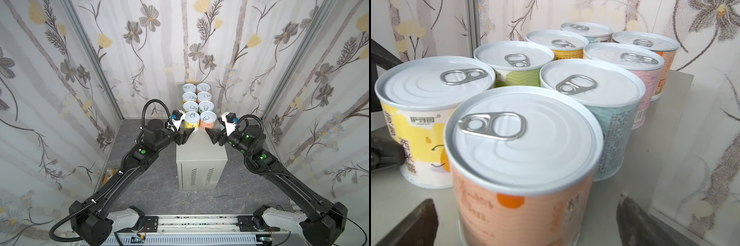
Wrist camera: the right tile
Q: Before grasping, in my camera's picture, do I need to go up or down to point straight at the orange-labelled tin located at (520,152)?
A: up
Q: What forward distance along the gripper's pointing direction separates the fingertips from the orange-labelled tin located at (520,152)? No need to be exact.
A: 8 mm
